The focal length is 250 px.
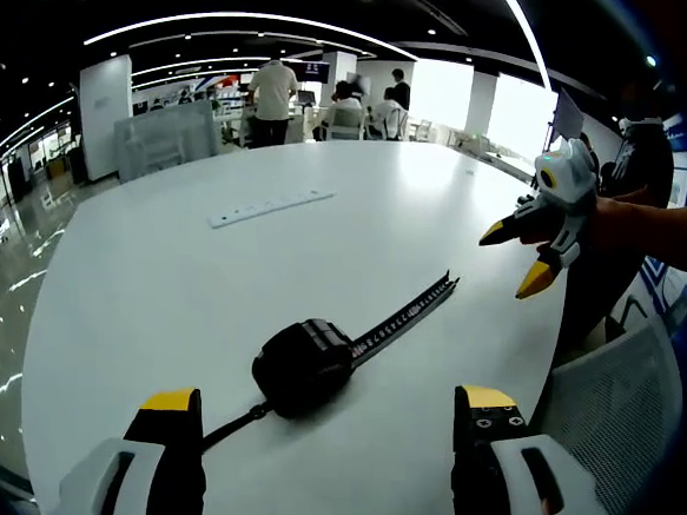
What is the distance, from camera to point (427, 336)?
0.280 m

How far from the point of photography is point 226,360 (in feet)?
0.747

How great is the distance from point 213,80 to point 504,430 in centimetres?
664.3

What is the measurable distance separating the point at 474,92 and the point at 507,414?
554.6 centimetres

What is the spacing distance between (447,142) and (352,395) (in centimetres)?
509.0

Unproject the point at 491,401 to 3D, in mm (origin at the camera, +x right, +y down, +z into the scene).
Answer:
(63, 59, 79)

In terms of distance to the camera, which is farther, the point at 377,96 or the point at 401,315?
the point at 377,96

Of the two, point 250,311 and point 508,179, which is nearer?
point 250,311

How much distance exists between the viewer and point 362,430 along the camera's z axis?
0.188 meters

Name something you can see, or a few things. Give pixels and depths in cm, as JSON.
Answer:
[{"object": "case", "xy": [306, 365], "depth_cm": 16.6}]

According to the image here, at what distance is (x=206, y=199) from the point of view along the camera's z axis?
20.25 inches

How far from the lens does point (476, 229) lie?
0.532m

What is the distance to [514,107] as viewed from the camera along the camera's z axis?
10.530 feet

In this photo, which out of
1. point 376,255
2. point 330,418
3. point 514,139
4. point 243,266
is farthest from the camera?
point 514,139

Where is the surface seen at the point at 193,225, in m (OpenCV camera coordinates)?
(-0.289, -0.064, 0.422)

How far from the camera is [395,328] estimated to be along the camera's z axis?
0.281 meters

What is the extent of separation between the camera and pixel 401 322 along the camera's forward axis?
0.288 metres

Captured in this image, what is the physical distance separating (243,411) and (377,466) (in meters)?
0.132
